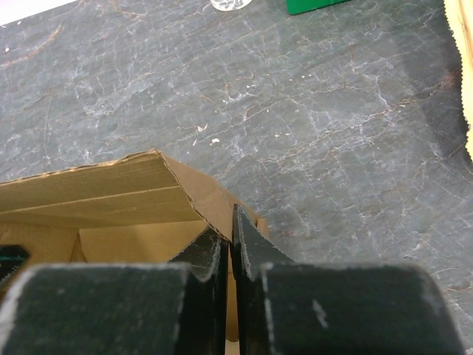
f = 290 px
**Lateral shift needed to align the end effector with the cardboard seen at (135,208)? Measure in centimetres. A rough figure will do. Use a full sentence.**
The horizontal offset in the image from the tool tip to the cardboard seen at (135,208) is 6 centimetres left.

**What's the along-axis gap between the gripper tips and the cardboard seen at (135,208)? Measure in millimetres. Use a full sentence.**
Measured along the approach axis, the fingertips are short of the cardboard seen at (135,208) by 24 millimetres.

